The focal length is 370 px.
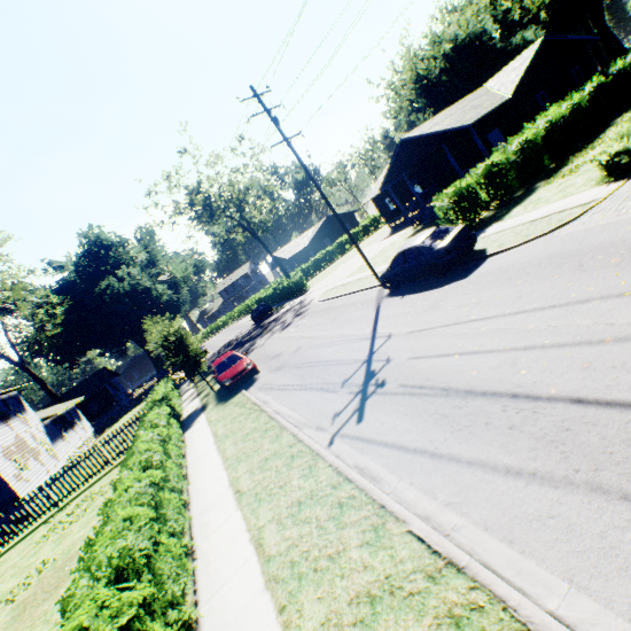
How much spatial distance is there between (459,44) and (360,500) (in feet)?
209

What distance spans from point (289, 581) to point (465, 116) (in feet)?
92.4

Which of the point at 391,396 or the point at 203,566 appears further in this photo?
the point at 391,396

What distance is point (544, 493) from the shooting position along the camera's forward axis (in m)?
4.29

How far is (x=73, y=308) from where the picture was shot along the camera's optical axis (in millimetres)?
54531

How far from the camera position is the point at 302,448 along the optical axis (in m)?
8.68

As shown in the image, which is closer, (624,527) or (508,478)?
(624,527)

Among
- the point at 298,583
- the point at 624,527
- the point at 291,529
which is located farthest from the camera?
the point at 291,529

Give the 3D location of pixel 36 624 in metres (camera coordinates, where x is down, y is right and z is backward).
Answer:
(7.70, -6.98, -9.48)

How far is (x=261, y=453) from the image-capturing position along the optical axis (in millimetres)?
9845

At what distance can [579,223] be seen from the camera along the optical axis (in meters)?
10.4

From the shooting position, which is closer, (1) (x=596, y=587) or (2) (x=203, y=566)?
(1) (x=596, y=587)

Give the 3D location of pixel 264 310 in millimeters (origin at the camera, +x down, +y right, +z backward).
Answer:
(-693, -6079, -43614)

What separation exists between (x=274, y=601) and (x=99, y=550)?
3140 mm

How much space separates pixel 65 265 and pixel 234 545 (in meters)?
65.7

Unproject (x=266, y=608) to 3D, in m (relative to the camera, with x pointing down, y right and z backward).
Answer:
(4.01, -0.67, -5.21)

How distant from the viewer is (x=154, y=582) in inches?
218

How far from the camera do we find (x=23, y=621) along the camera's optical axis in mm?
10149

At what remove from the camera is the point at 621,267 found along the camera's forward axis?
719cm

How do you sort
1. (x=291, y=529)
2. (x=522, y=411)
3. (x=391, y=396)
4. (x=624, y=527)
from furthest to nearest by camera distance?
1. (x=391, y=396)
2. (x=291, y=529)
3. (x=522, y=411)
4. (x=624, y=527)

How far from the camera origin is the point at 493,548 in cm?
412

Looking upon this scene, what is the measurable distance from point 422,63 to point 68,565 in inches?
2494

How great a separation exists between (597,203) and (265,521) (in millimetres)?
12212
